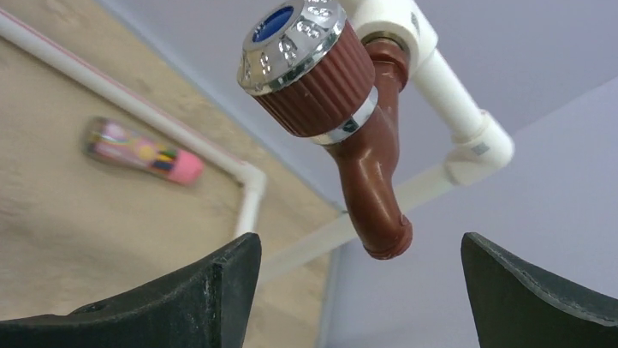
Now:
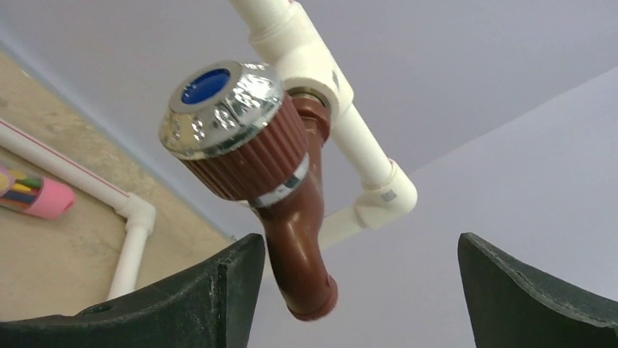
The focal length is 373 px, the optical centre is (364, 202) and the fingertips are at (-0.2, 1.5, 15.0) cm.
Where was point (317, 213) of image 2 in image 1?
[391, 153]
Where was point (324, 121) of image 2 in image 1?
[402, 64]
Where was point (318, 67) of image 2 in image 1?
[396, 9]
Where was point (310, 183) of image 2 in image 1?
[382, 123]
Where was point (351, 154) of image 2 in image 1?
[436, 103]
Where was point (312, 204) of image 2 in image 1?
[384, 143]
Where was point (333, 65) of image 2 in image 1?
[412, 7]
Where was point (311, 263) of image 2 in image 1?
[384, 201]
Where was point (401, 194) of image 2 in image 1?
[494, 146]
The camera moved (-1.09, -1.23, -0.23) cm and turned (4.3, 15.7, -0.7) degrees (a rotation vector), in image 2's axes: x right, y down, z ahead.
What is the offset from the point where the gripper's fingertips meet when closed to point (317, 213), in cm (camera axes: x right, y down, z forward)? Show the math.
Match in image 1: (391, 153)
Lens distortion: small
Without the rotation = (391, 153) rotated by (-4.3, -15.7, 0.7) degrees = (288, 181)
Disparity in y = 181 − 213 = -32 px
Pixels from centre = 181 − 202 = -21 px
Depth = (focal length × move down − pixels from centre × move ahead) ÷ disparity = (373 × (-1.23) − (-21) × (-0.23)) ÷ (-32) = (-458.79 − 4.83) ÷ (-32) = -463.62 ÷ (-32) = 14.5 cm
Right of the camera = (x − centre x) × depth ÷ focal length = (317 − 364) × 14.5 ÷ 373 = -1.8 cm
Down from the camera = (y − centre y) × depth ÷ focal length = (213 − 202) × 14.5 ÷ 373 = 0.4 cm
Offset = (right, down, depth) − fingertips = (-1.8, 0.4, 14.5) − (-0.2, 1.5, 15.0) = (-1.6, -1.1, -0.5) cm
Would closing now pinch that exact spot? maybe
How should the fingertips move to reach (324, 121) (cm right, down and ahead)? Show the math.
Match in image 1: (402, 64)
Lens distortion: small
Without the rotation = (402, 64) rotated by (-4.3, -15.7, 0.7) degrees = (301, 94)
Disparity in y = 94 − 121 = -27 px
Pixels from centre = 94 − 202 = -108 px
Depth = (focal length × move down − pixels from centre × move ahead) ÷ disparity = (373 × (-1.23) − (-108) × (-0.23)) ÷ (-27) = (-458.79 − 24.84) ÷ (-27) = -483.63 ÷ (-27) = 17.9 cm
Right of the camera = (x − centre x) × depth ÷ focal length = (324 − 364) × 17.9 ÷ 373 = -1.9 cm
Down from the camera = (y − centre y) × depth ÷ focal length = (121 − 202) × 17.9 ÷ 373 = -3.9 cm
Offset = (right, down, depth) − fingertips = (-1.9, -3.9, 17.9) − (-0.2, 1.5, 15.0) = (-1.7, -5.4, 2.9) cm
Would closing now pinch that exact spot? no
